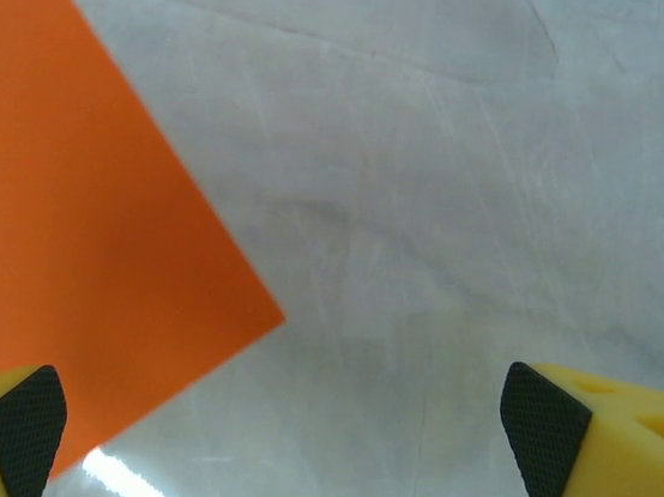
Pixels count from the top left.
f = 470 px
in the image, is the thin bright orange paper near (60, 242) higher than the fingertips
yes
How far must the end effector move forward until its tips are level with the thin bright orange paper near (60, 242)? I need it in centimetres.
3.9 cm
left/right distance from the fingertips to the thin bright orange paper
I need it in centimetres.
5.8 cm to the left
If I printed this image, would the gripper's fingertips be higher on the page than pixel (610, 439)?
yes
